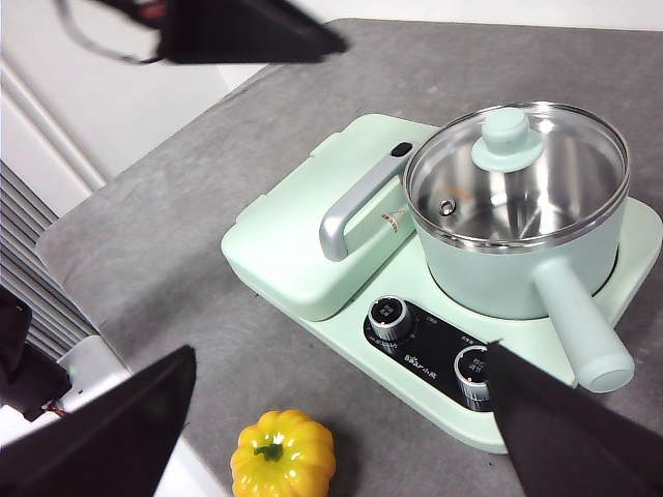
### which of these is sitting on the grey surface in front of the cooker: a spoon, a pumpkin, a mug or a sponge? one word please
pumpkin

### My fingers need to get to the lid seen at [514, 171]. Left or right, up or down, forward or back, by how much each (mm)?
right 124 millimeters, up 1 millimeter, forward 228 millimeters

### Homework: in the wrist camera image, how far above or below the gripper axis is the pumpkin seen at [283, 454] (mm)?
down 205 millimeters

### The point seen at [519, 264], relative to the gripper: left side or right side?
right

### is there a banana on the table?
no, there's no banana

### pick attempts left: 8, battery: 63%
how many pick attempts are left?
there are 8 pick attempts left.

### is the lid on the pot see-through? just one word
yes

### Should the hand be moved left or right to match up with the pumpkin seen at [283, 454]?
left

